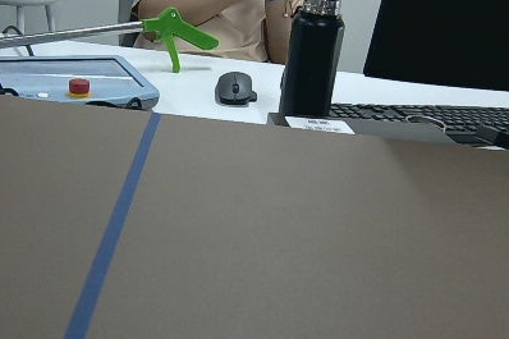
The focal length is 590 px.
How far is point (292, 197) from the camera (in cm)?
46.0
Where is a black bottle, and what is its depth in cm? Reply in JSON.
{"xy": [316, 33], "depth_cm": 75.5}
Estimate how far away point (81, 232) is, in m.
0.378
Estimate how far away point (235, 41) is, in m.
1.507
